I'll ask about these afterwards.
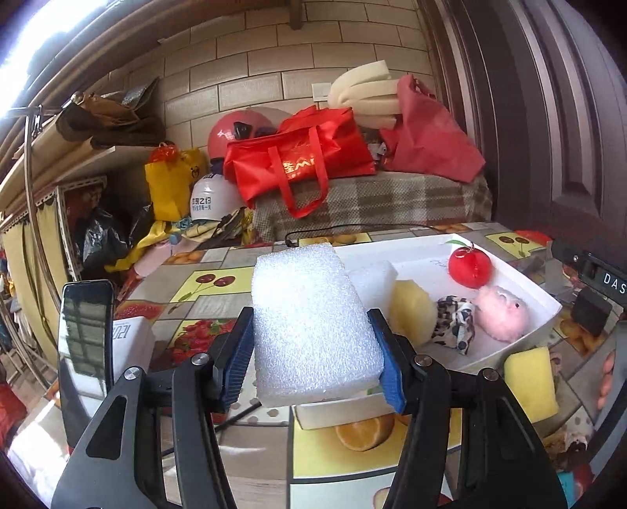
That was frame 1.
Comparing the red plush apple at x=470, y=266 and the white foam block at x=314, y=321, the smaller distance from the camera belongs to the white foam block.
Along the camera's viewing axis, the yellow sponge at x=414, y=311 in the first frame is 18.1 cm out.
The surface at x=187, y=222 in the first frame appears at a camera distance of 73.8 cm.
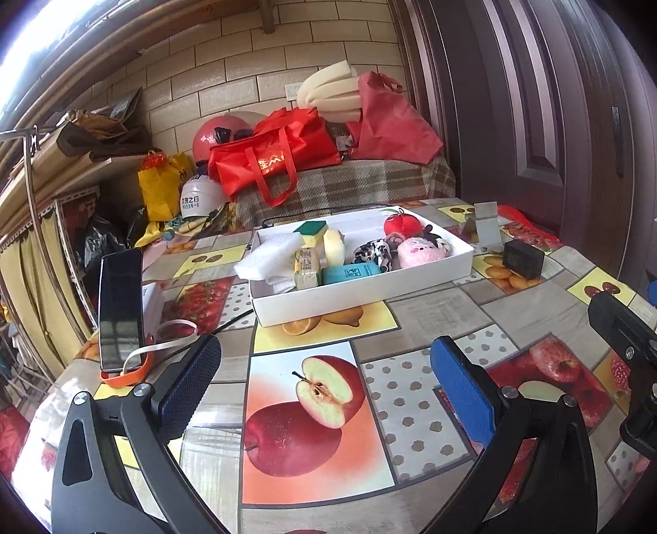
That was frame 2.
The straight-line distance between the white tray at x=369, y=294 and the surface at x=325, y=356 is 9.4 cm.
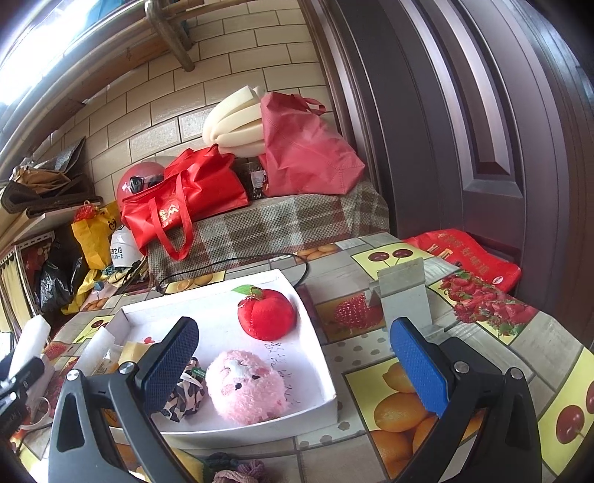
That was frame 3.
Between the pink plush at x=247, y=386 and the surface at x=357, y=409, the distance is 9.1 cm.
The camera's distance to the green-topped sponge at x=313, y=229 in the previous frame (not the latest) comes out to 40.3 cm.
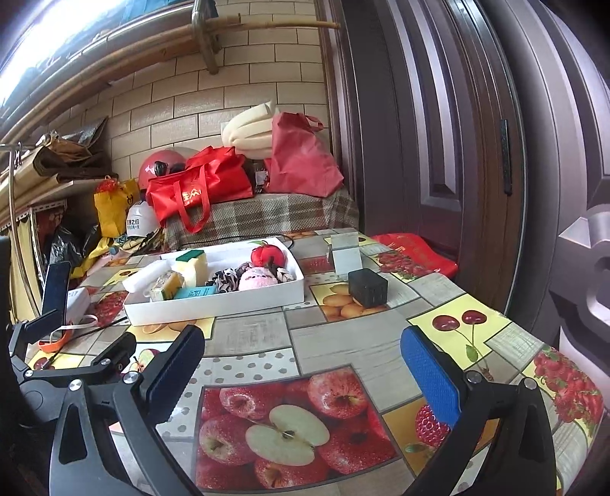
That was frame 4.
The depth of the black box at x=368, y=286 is 32.4 cm.
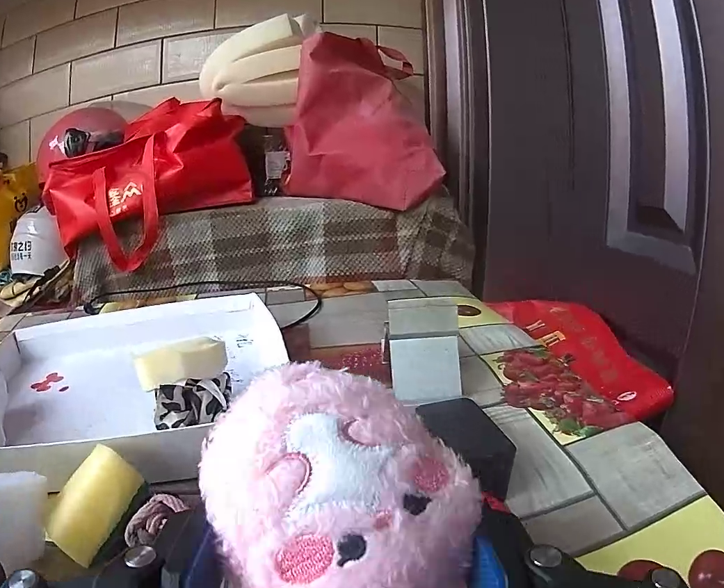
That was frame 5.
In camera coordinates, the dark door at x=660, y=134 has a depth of 48.6 cm.
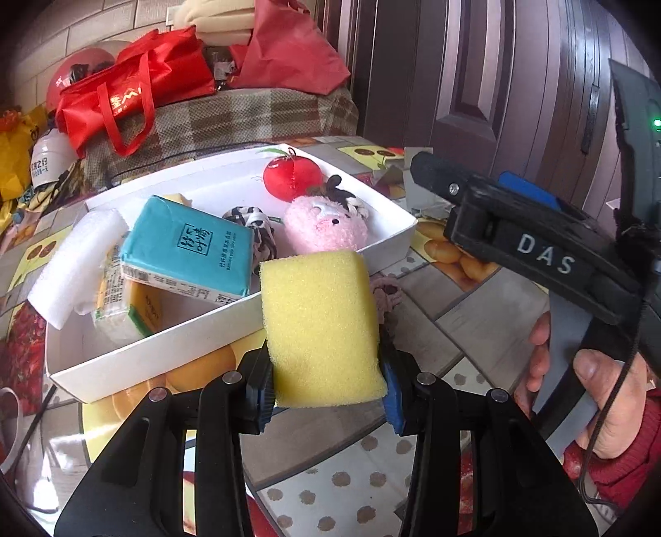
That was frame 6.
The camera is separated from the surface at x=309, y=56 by 44.4 cm.
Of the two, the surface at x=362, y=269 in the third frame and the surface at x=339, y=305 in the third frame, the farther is the surface at x=362, y=269 in the third frame.
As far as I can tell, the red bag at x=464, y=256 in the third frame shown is 46.6 cm from the camera.
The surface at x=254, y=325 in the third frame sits 23.7 cm from the camera.
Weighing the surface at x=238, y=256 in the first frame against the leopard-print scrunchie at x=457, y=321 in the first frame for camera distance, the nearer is the leopard-print scrunchie at x=457, y=321 in the first frame.
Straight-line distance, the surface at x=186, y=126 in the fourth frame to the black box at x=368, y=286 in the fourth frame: 115.1 cm.
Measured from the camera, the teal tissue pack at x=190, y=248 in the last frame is 11.8 cm away.
